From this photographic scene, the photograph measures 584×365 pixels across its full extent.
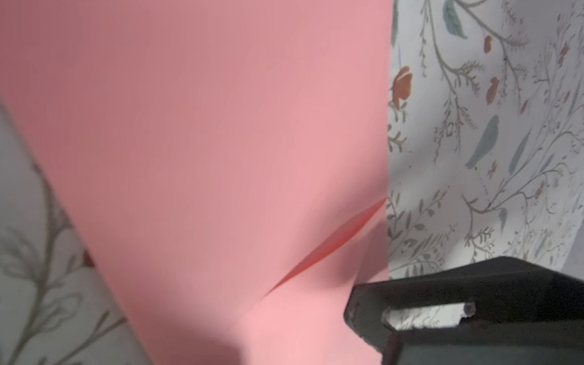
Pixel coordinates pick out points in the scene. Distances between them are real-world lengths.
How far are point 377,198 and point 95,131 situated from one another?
9.7 centimetres

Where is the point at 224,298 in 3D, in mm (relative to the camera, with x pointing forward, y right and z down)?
(81, -19, 30)

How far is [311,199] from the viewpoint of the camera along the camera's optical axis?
9.6 cm

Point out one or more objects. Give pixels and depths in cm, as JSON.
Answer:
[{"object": "paper", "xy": [208, 134], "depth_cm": 6.8}]

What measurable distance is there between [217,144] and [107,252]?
32 millimetres

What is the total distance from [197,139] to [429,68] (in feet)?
0.312

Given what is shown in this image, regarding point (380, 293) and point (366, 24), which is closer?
point (366, 24)

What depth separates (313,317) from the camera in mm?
112

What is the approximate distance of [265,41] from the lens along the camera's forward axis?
73mm

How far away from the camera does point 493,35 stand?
154 millimetres

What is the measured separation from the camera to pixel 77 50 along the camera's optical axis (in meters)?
0.048

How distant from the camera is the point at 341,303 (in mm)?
122

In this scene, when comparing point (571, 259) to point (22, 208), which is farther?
point (571, 259)

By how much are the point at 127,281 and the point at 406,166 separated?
0.357 ft

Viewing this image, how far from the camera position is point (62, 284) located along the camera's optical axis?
0.171 feet

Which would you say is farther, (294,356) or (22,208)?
(294,356)

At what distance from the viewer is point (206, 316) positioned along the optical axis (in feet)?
0.254

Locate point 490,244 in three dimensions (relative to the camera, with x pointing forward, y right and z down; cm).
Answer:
(23.7, 13.6, 4.2)
